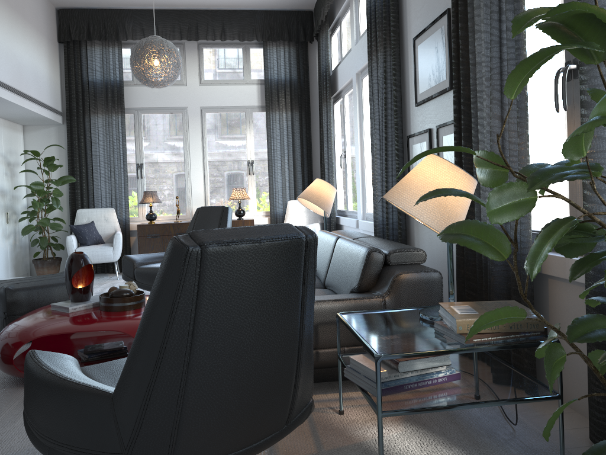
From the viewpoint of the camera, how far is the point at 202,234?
117cm

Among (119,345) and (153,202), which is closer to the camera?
(119,345)

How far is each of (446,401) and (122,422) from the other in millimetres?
945

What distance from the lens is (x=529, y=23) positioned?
3.95 feet

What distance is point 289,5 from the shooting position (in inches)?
263

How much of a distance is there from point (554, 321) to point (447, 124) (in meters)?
1.34

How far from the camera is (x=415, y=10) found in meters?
3.58

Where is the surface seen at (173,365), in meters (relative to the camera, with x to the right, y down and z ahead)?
(-0.29, 0.35, 1.17)

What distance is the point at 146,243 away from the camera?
6.28 meters

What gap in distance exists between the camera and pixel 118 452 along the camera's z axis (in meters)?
1.22

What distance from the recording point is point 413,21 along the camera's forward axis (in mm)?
3614

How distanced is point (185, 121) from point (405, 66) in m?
3.75

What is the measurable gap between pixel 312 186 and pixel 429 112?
1.34m

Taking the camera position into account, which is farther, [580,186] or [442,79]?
[442,79]

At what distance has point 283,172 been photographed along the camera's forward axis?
684 centimetres

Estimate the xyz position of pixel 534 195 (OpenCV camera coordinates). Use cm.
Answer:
(44, -2, 101)

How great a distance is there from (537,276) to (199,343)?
167cm

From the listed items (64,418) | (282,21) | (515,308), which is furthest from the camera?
(282,21)

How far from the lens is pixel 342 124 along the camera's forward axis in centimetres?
624

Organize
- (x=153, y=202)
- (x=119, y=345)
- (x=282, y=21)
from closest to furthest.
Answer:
(x=119, y=345) < (x=153, y=202) < (x=282, y=21)

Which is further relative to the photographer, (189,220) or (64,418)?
(189,220)

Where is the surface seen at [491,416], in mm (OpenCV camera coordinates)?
(730, 814, 2031)

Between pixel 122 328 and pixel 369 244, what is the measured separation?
1335mm
